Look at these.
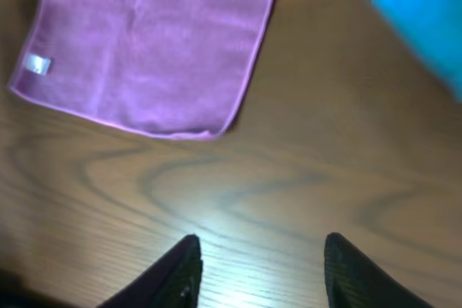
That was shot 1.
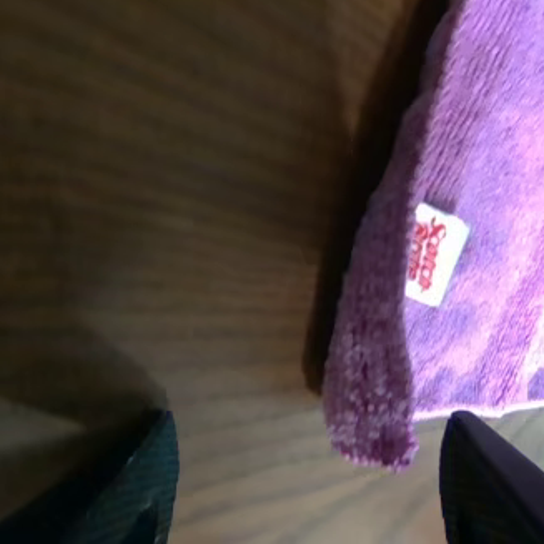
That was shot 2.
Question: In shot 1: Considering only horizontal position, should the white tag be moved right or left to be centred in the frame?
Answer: right

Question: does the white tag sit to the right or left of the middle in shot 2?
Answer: right

